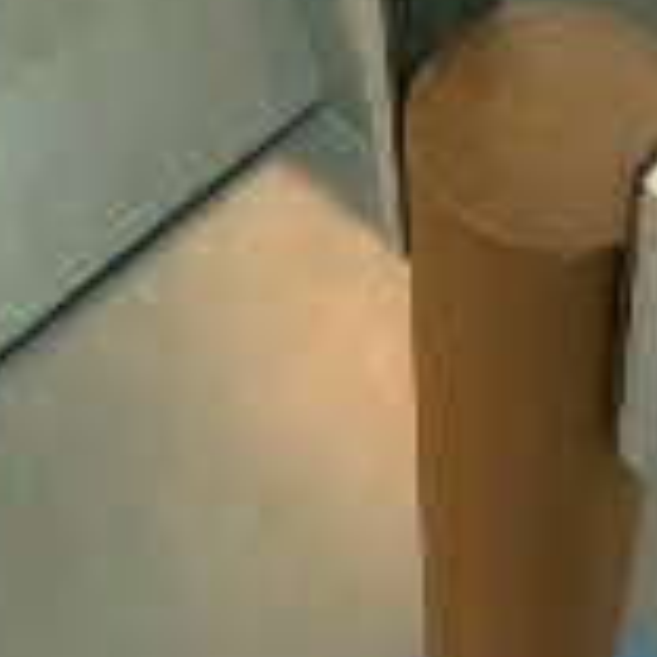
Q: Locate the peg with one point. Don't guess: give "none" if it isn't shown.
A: (x=514, y=401)
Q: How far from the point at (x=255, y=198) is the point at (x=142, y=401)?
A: Estimated: 117 mm.
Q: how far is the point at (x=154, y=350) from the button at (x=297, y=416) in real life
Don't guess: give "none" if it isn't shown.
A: none
